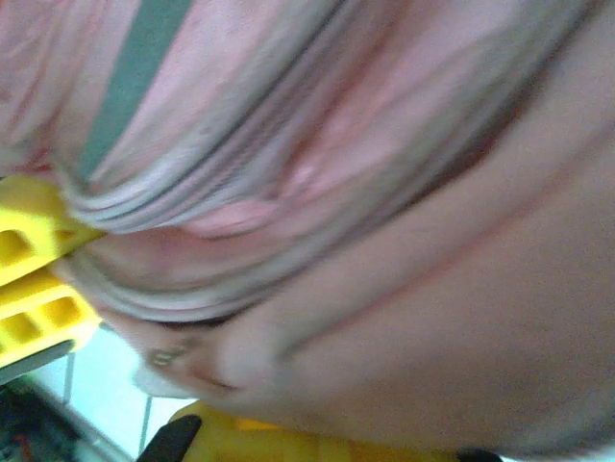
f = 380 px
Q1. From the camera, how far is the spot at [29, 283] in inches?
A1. 4.8 inches.

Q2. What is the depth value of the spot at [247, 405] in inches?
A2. 2.7 inches.

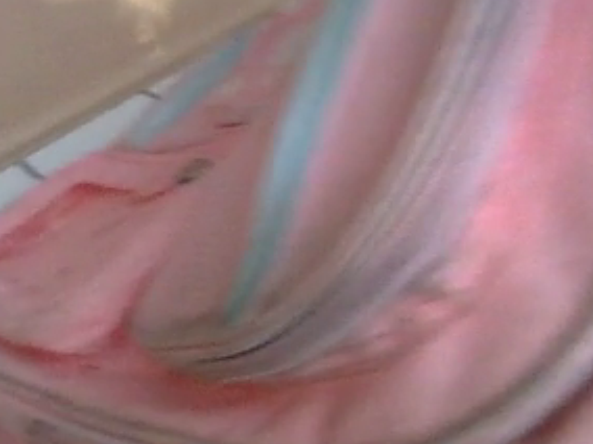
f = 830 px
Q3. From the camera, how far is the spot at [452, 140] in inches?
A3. 6.6 inches.

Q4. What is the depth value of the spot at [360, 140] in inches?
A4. 7.0 inches.

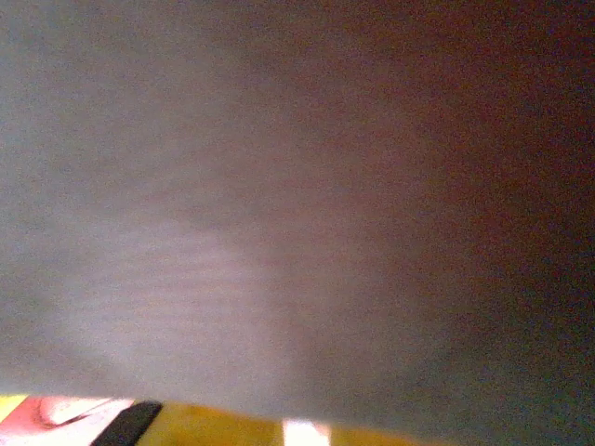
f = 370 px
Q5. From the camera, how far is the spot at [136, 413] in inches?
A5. 2.4 inches.

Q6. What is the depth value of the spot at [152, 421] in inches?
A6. 2.3 inches.

